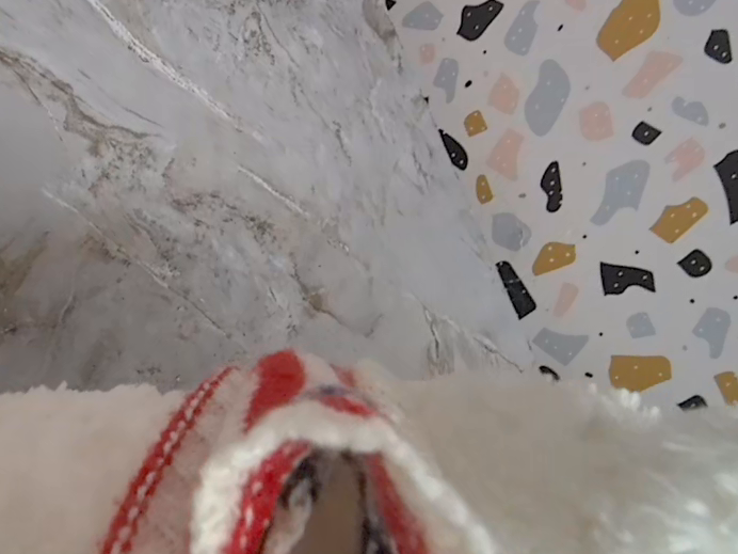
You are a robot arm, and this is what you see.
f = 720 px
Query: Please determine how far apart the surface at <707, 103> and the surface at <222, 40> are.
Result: 0.42 metres
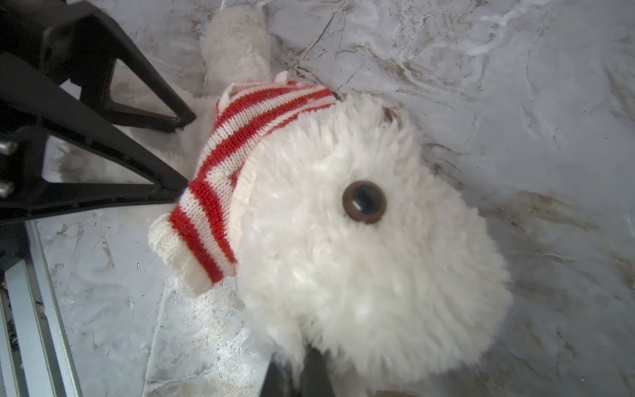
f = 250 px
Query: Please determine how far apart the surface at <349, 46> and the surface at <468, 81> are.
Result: 0.12 metres
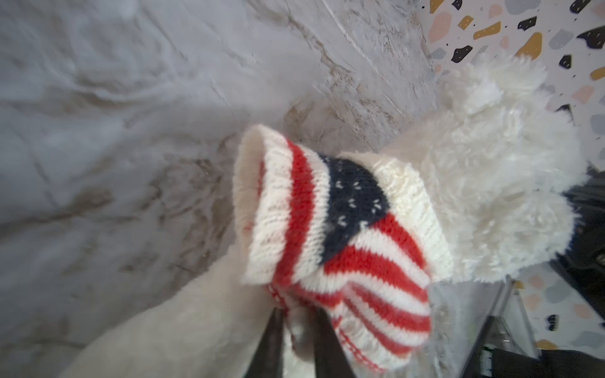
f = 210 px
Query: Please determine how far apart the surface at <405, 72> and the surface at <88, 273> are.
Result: 0.53 metres
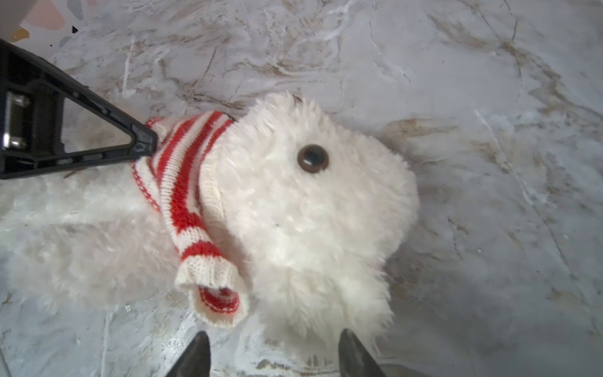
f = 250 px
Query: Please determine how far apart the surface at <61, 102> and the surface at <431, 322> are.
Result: 0.28 metres
